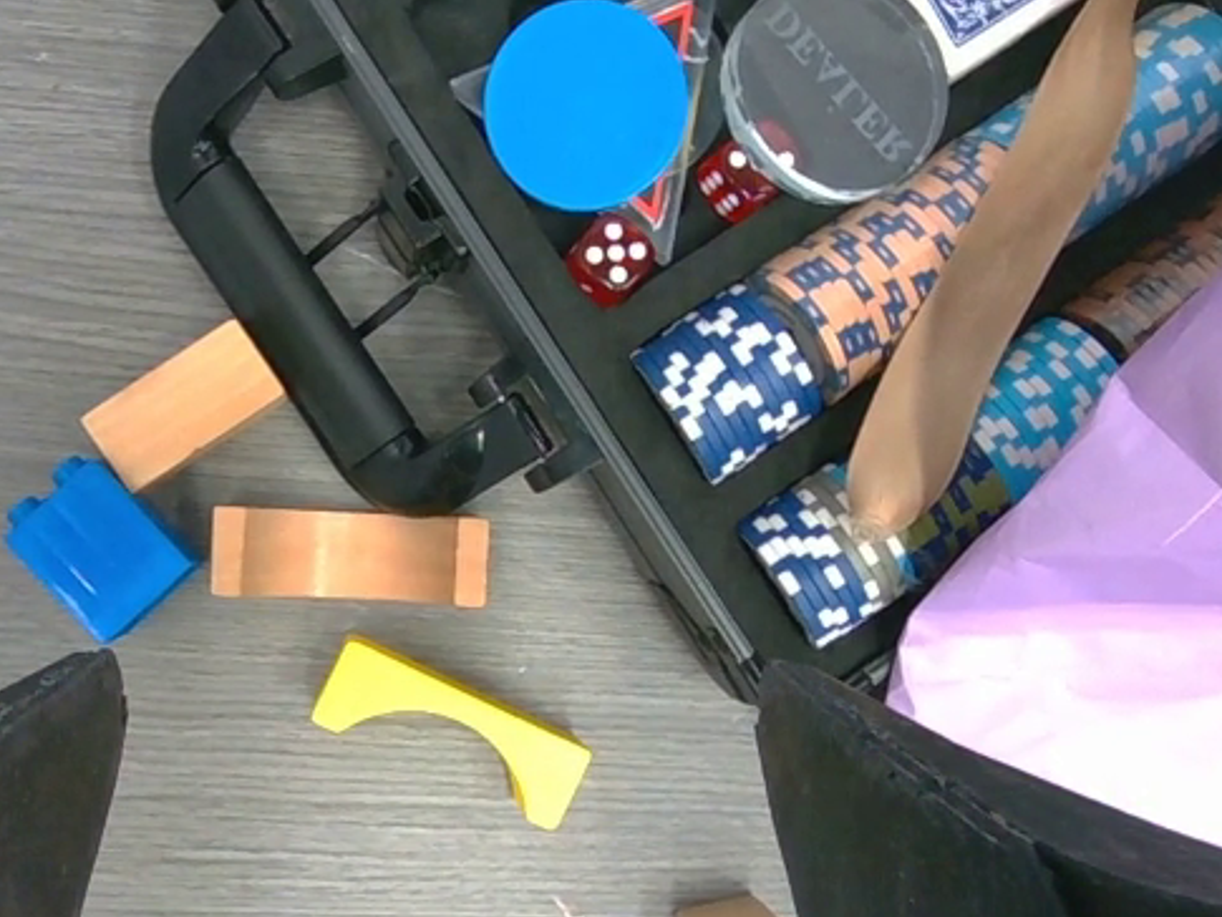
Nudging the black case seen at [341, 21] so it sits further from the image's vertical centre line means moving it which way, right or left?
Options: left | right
left
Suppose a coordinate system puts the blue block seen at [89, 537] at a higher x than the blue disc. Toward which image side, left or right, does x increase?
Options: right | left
left
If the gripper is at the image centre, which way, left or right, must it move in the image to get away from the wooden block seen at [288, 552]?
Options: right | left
right
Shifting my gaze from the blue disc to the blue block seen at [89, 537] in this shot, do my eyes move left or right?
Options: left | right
left
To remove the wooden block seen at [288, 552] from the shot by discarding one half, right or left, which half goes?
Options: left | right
left
